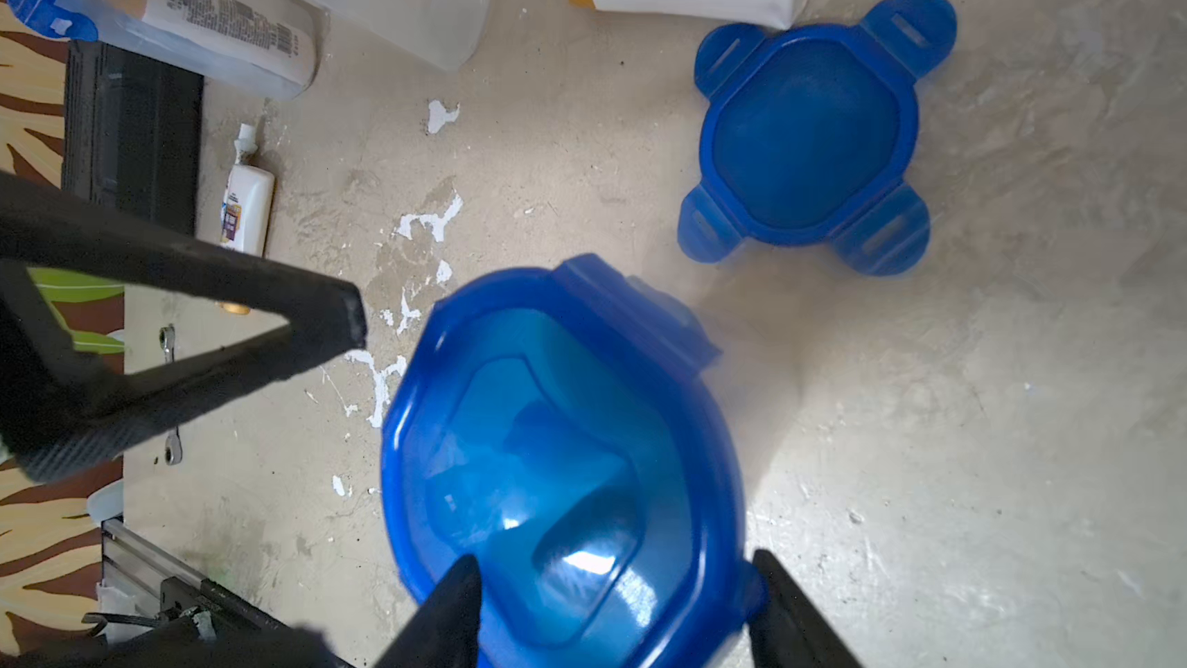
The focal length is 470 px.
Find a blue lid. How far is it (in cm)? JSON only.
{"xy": [809, 132], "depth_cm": 19.7}
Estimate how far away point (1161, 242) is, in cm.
15.2
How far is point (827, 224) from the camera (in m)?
0.19
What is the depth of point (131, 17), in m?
0.29
